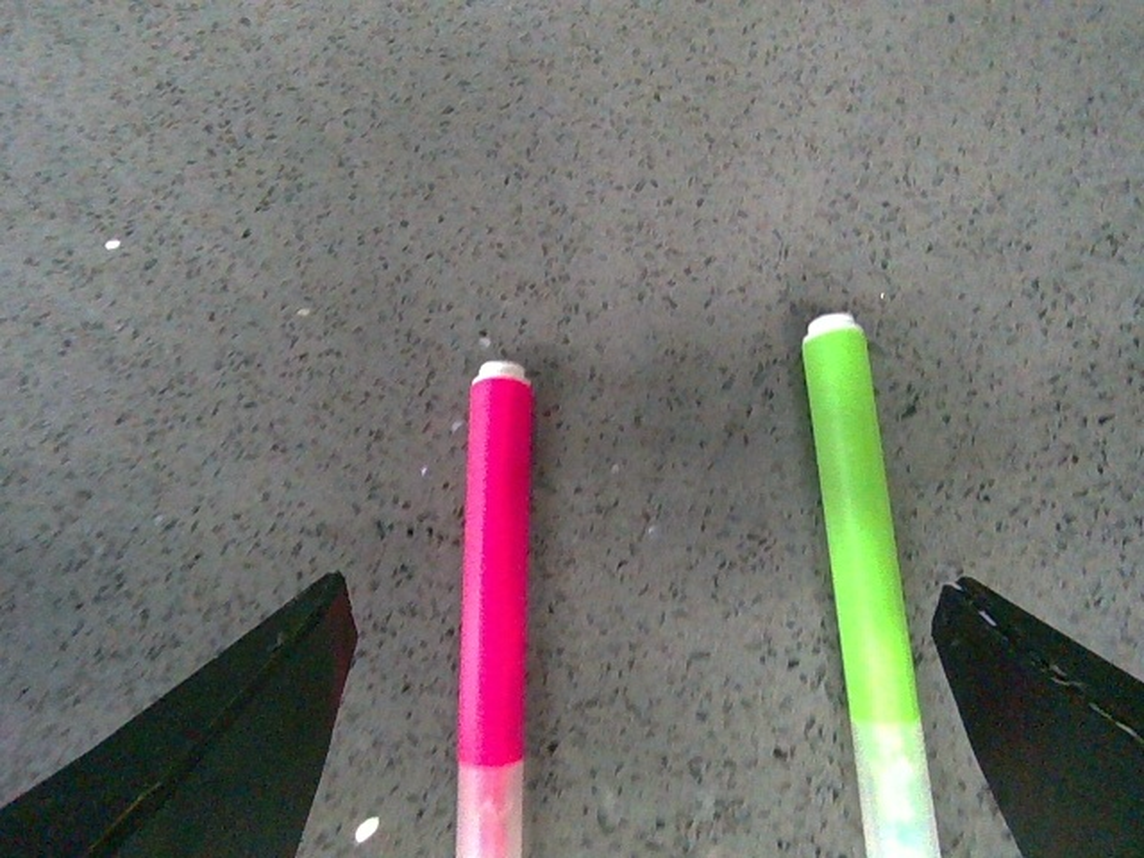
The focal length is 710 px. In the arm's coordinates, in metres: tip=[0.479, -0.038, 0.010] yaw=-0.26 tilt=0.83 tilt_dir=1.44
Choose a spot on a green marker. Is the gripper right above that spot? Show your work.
Green marker: pixel (900, 826)
Going straight down, the gripper lands at: (645, 620)
Offset right in the picture ~ 0.054 m
Offset up in the picture ~ -0.042 m
Picture right, in the arm's axes = (cos(yaw), sin(yaw)) = (cos(-0.26), sin(-0.26)) = (0.966, -0.257)
Picture up, in the arm's axes = (-sin(yaw), cos(yaw)) = (0.257, 0.966)
Move = offset right * picture right + offset up * picture up = 0.054 * (0.966, -0.257) + (-0.042) * (0.257, 0.966) = (0.041, -0.054) m
Goal = tip + move = (0.479, -0.038) + (0.041, -0.054) = (0.520, -0.092) m
Distance to move = sqrt(0.041**2 + (-0.054)**2) = 0.068 m
Lined up (within 0.02 m)? 0.068 >= 0.02, so no
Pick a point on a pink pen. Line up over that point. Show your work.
Pink pen: pixel (494, 588)
Going straight down, the gripper lands at: (645, 620)
Offset right in the picture ~ -0.034 m
Offset up in the picture ~ 0.007 m
Picture right, in the arm's axes = (cos(yaw), sin(yaw)) = (cos(-0.26), sin(-0.26)) = (0.966, -0.257)
Picture up, in the arm's axes = (-sin(yaw), cos(yaw)) = (0.257, 0.966)
Move = offset right * picture right + offset up * picture up = -0.034 * (0.966, -0.257) + 0.007 * (0.257, 0.966) = (-0.031, 0.015) m
Goal = tip + move = (0.479, -0.038) + (-0.031, 0.015) = (0.448, -0.023) m
Distance to move = sqrt((-0.031)**2 + 0.015**2) = 0.034 m
Lined up already (within 0.02 m)? 0.034 >= 0.02, so no
